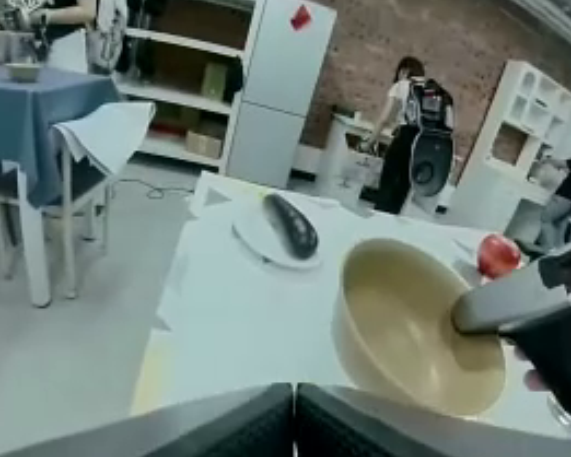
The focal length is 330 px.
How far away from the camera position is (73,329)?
106.2cm

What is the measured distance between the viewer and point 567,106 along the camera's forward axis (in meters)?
2.926

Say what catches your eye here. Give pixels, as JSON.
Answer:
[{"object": "bowl", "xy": [405, 324]}]

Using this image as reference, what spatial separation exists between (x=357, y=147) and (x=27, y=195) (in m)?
2.325

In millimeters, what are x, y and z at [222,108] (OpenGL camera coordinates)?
(-473, 894, -2350)

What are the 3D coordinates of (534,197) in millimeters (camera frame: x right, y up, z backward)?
(2636, 316, -3000)

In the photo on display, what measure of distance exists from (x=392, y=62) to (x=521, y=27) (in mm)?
1595

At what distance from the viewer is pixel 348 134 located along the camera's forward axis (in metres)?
2.718

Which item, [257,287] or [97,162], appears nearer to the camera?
[257,287]

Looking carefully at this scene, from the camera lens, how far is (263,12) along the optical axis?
2051mm

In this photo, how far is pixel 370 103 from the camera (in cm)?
302.0

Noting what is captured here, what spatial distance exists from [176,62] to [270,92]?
979 millimetres

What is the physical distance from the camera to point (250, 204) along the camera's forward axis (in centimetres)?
51.0

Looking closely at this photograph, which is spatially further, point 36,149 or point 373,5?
point 373,5

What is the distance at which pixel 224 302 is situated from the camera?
309mm

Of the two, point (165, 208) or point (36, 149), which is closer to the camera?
point (36, 149)

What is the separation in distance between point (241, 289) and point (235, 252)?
0.230 feet

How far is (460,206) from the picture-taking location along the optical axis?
3.358 m
